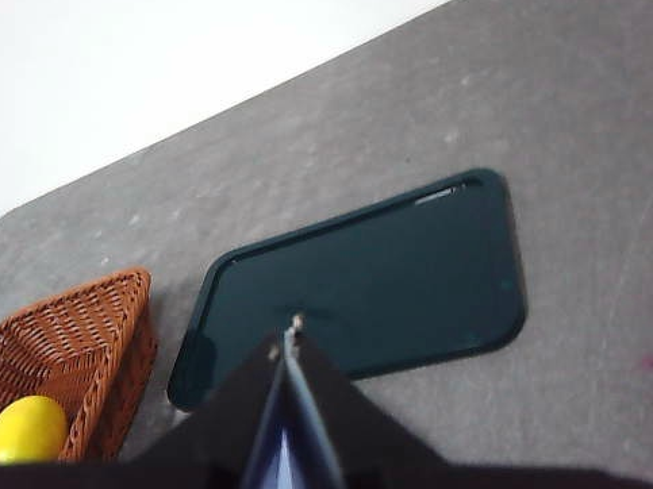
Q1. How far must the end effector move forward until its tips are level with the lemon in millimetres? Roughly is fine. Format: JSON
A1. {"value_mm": 256}

